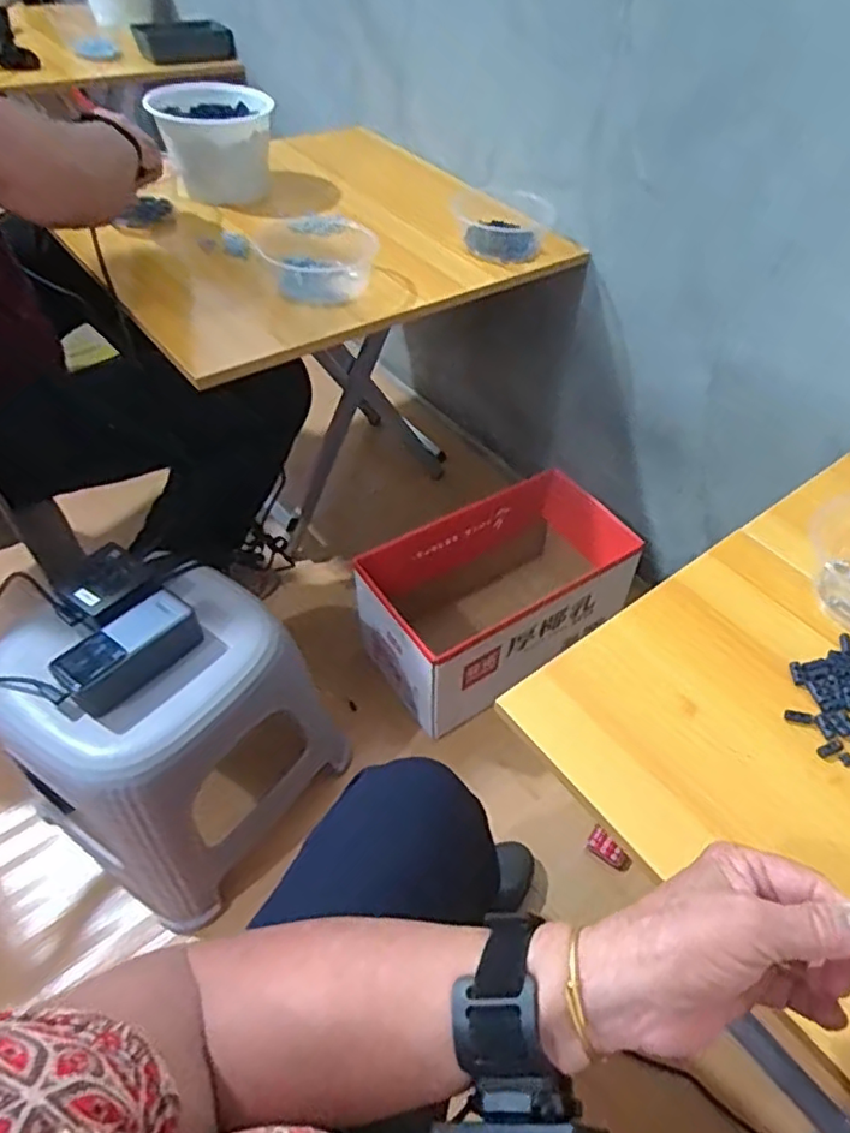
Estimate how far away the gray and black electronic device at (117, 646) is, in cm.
70.1
